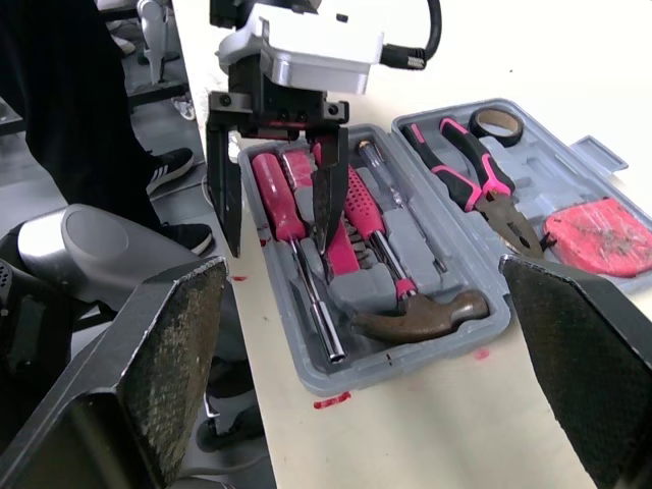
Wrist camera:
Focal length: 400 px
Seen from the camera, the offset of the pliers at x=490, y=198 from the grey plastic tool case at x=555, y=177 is 5.9cm to the left, 1.8cm down and 2.1cm back.
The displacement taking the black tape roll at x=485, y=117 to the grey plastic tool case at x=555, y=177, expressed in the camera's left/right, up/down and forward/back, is 3.6cm to the right, 5.9cm down and 4.5cm back.
